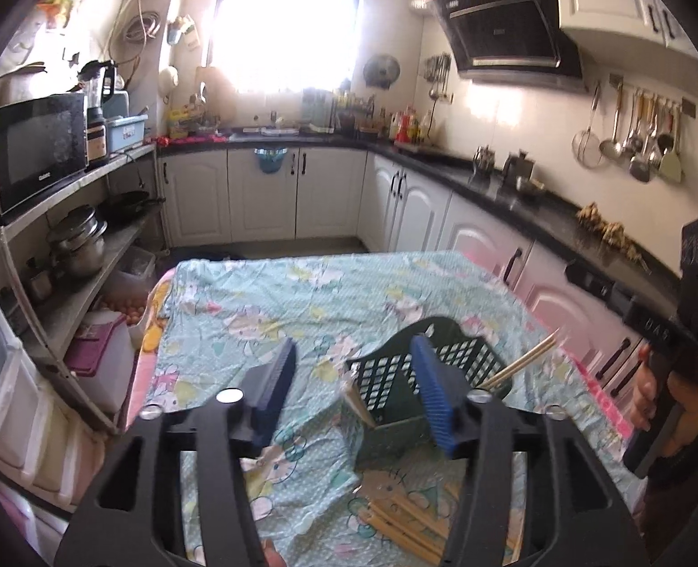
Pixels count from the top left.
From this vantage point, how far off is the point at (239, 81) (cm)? From the viewpoint of this photo, the point at (239, 81) is 148.6 cm away.
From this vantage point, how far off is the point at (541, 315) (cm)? From the viewpoint of this photo, the point at (541, 315) is 59.0 cm away.
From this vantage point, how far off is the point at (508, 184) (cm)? From the viewpoint of this photo, the point at (508, 184) is 101.5 cm away.
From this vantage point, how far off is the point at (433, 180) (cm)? From the viewpoint of this photo, the point at (433, 180) is 99.8 cm away.
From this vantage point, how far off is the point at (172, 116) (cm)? From the viewpoint of this photo, the point at (172, 116) is 136.0 cm away.
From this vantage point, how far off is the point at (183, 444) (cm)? From the viewpoint of this photo, the point at (183, 444) is 6.4 cm away.
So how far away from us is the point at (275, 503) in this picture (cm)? From the look of it, the point at (275, 503) is 21.5 cm from the camera.
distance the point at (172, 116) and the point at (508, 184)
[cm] The distance separating the point at (172, 116) and the point at (508, 184) is roughly 207.3 cm.
